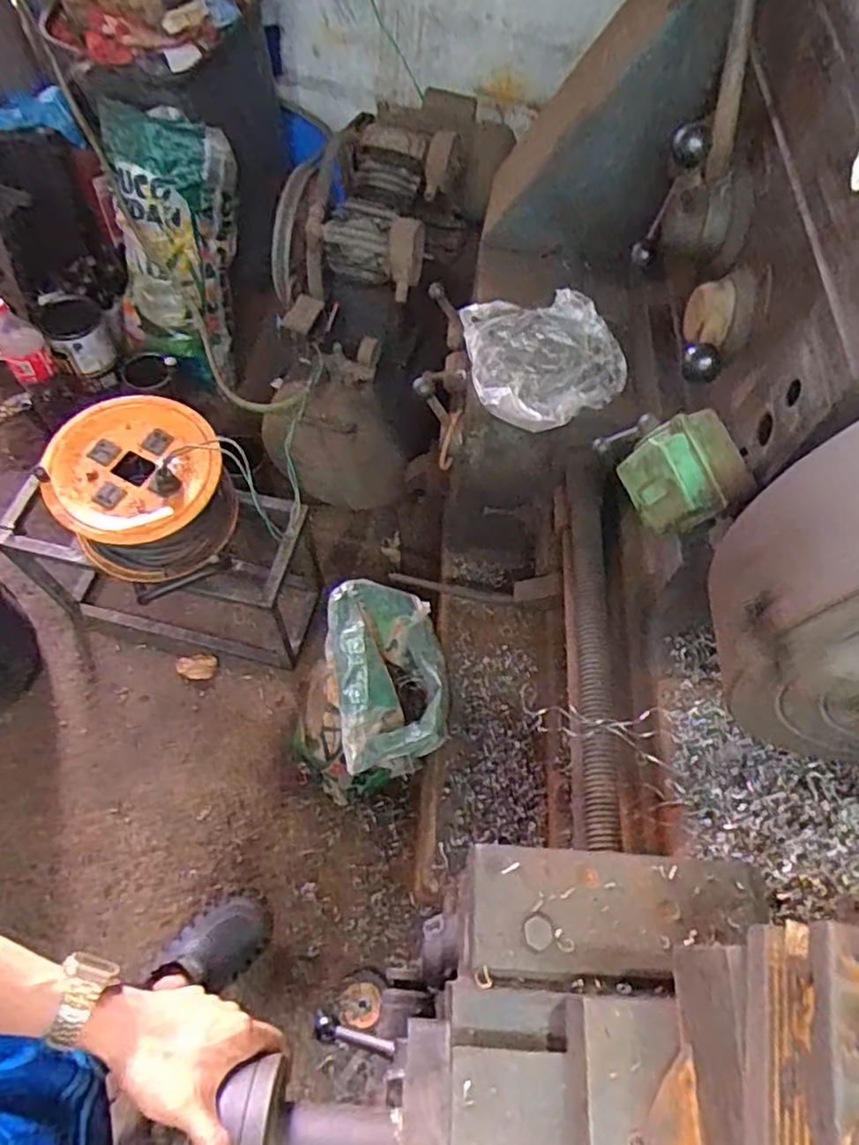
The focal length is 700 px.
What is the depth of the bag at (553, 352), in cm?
92.1
